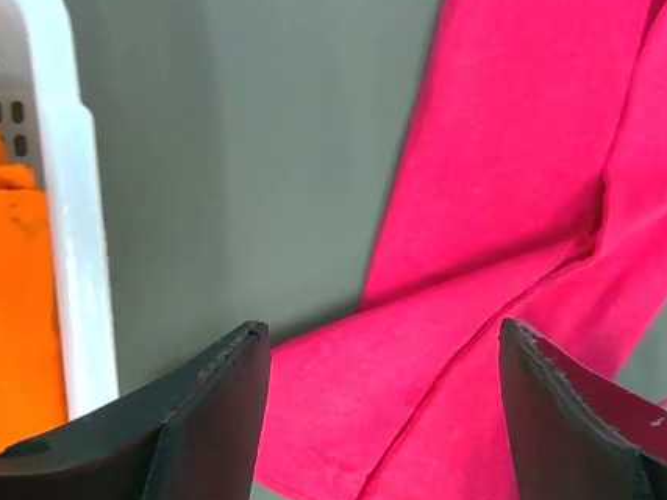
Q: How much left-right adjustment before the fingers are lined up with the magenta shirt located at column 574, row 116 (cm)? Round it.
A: 11 centimetres right
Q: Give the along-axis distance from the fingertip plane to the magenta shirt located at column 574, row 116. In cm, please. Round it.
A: 21 centimetres
